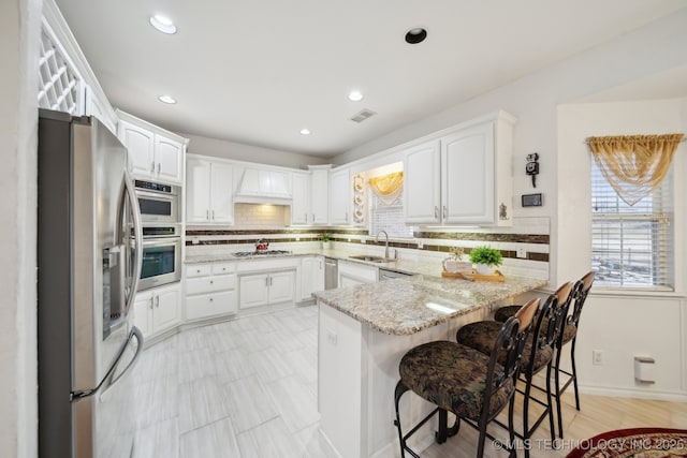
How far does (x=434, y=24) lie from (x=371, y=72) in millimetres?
655

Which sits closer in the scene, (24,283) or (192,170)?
(24,283)

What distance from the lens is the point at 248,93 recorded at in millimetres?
2652

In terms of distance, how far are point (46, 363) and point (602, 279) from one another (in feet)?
11.4

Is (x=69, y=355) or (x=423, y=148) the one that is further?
(x=423, y=148)

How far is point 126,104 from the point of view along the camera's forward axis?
113 inches

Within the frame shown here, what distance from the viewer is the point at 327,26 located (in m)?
1.76

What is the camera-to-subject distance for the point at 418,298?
1.59 m

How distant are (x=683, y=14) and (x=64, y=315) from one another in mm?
3677

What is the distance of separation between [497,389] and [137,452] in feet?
6.71

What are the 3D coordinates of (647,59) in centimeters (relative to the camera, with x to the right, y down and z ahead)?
(209, -116, 175)

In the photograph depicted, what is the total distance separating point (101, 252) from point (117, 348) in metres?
0.48

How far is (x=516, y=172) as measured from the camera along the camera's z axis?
2387mm

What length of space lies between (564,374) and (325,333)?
6.97ft

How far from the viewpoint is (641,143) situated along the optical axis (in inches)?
79.0

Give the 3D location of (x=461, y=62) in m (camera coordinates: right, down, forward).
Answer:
(0.98, -1.39, 2.14)

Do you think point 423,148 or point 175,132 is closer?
point 423,148

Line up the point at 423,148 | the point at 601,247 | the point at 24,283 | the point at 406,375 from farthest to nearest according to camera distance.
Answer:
1. the point at 423,148
2. the point at 601,247
3. the point at 406,375
4. the point at 24,283

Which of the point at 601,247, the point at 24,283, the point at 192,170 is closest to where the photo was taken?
the point at 24,283

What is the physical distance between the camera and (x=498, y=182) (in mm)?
2283

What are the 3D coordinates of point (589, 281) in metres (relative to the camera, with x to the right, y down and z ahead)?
(1.65, 0.35, 1.71)

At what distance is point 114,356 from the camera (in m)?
1.13

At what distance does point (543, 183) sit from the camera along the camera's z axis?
7.27 ft
